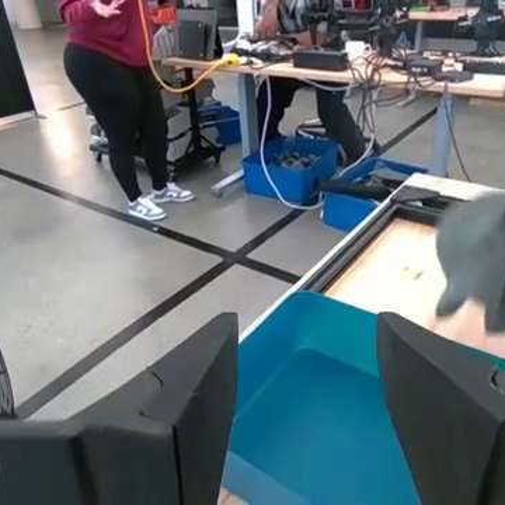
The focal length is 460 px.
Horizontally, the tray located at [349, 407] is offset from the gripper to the right.
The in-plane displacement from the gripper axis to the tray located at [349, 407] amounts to 6.2 centimeters to the right and 21.1 centimeters down.
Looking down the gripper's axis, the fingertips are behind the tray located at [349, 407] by 24.1 centimeters.
